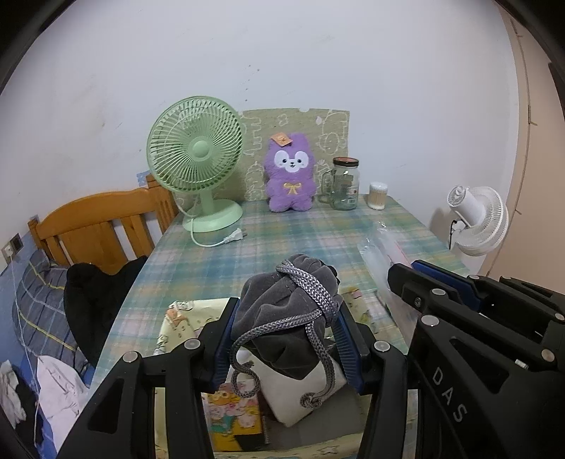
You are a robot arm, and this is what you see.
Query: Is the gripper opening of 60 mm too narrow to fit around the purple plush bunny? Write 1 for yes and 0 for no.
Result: 1
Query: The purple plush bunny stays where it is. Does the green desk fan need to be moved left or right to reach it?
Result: right
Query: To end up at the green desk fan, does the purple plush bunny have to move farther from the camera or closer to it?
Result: closer
